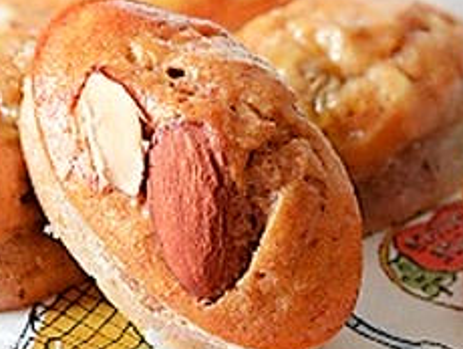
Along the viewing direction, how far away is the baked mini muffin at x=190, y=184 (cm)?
60.2 cm
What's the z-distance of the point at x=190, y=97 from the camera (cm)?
61.0 cm
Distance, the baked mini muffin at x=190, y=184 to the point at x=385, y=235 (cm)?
6.2 cm
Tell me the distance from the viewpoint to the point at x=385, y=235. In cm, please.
65.2 cm
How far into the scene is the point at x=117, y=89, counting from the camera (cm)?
61.2 cm
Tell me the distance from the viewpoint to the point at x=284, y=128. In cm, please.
61.3 cm
